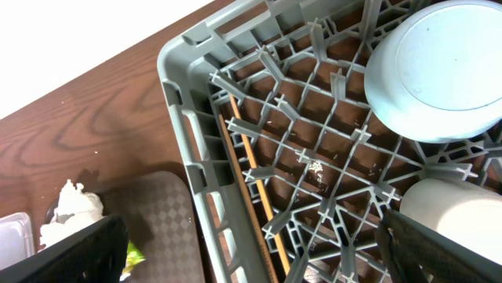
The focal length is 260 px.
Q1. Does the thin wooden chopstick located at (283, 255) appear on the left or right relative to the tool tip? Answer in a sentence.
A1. Measured against the claw, the thin wooden chopstick located at (283, 255) lies right.

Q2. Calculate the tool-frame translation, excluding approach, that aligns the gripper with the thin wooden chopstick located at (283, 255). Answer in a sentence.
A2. The sideways and vertical offset from the gripper's axis to the thin wooden chopstick located at (283, 255) is 1.5 inches to the right and 6.6 inches down.

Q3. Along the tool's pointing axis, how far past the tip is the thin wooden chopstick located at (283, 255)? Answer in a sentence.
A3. The approach-axis offset between the TCP and the thin wooden chopstick located at (283, 255) is 5.4 inches.

